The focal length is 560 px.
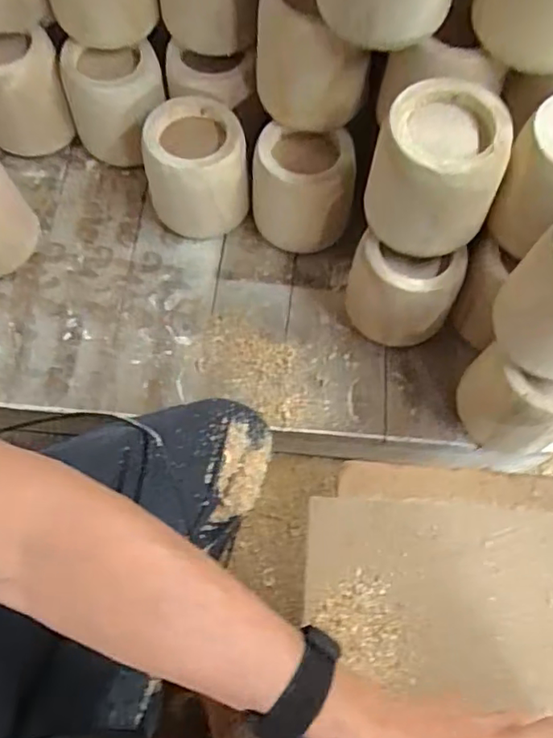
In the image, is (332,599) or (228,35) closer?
(332,599)

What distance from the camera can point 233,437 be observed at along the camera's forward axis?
56.5cm

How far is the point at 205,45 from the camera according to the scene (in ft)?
2.871

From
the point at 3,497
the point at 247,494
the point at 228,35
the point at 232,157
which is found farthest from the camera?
the point at 228,35

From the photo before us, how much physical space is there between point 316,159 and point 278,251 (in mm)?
143

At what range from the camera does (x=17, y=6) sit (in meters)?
0.850

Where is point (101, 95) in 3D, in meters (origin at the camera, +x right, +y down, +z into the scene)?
(-0.242, -0.372, 0.843)

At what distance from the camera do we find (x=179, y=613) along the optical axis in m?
0.258

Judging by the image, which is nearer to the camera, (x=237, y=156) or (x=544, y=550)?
(x=544, y=550)

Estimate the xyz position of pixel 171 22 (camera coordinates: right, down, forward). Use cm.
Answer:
(-14.9, -49.1, 88.3)

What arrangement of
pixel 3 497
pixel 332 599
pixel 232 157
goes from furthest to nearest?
pixel 232 157 → pixel 332 599 → pixel 3 497

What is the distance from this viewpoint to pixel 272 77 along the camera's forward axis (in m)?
0.814

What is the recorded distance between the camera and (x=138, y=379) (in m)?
0.753

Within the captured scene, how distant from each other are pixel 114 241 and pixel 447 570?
659mm

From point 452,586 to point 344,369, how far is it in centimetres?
35.7

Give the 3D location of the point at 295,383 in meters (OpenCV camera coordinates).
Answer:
(0.028, 0.025, 0.745)

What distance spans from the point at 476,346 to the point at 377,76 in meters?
0.340

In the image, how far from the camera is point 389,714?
0.287m

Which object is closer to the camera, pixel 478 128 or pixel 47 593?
pixel 47 593

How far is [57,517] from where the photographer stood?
0.826 feet

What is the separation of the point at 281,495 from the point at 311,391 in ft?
0.510

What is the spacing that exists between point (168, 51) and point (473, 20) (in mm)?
445

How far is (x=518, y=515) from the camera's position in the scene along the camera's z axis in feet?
1.594
